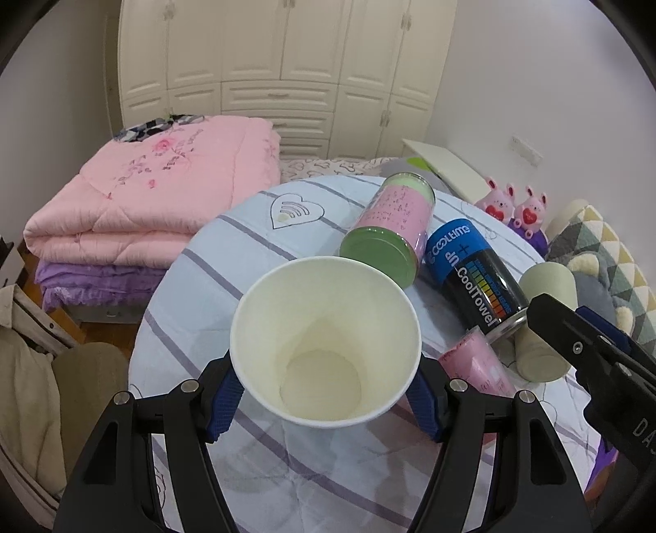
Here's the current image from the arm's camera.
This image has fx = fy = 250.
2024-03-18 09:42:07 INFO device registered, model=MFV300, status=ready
Q: Give the depth of the cup at (326, 340) relative to the camera. I need it in millimeters. Just the number.
A: 145
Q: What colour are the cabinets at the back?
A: The cabinets at the back are white.
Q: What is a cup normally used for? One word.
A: Drinking
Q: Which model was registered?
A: The registered model was MFV300.
Q: In this picture, how far from the camera is the spot at pixel (421, 284)? I need it in millimeters. Just the number.
A: 229
Q: distance camera the spot at (229, 263)
I need it in millimeters. Just the number.
A: 215
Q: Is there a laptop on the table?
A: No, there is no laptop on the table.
Q: What depth would a depth sensor at the camera report for the folded pink quilt at (164, 197)? I need it in millimeters. Just the number.
A: 544
